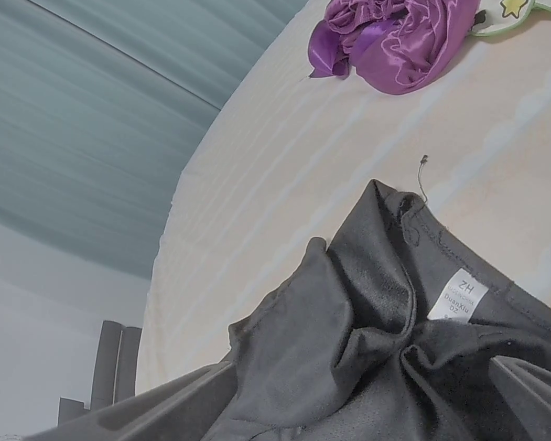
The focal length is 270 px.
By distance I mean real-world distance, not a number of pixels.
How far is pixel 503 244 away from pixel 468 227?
2.3cm

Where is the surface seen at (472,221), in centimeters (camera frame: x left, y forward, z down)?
(-10.4, 12.0, 0.0)

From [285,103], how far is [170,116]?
1.379 m

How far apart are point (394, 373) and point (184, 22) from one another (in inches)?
66.44

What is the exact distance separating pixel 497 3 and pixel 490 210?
16.4 cm

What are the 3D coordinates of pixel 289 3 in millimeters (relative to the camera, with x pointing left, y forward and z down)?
(-5, 1218, -1120)

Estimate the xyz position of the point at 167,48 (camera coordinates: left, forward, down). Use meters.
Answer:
(0.626, 1.344, -0.903)

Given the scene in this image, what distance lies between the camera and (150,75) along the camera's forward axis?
56.75 inches

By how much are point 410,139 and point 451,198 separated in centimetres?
6.8

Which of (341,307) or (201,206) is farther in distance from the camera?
(201,206)

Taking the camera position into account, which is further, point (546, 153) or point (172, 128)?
point (172, 128)

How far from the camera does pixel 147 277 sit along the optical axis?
2533 millimetres

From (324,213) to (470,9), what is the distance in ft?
0.679

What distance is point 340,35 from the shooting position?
11.76 inches

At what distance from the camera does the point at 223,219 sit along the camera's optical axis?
475mm

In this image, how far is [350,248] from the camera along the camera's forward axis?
0.169 metres

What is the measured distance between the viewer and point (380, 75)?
223 mm

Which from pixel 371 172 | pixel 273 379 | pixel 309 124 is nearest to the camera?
pixel 273 379

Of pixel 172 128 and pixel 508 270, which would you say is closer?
pixel 508 270

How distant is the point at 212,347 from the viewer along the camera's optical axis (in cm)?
33.4

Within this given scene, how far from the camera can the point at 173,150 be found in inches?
69.25

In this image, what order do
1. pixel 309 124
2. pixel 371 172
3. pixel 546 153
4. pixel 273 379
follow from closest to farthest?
pixel 546 153 < pixel 273 379 < pixel 371 172 < pixel 309 124

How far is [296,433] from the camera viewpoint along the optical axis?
154 mm
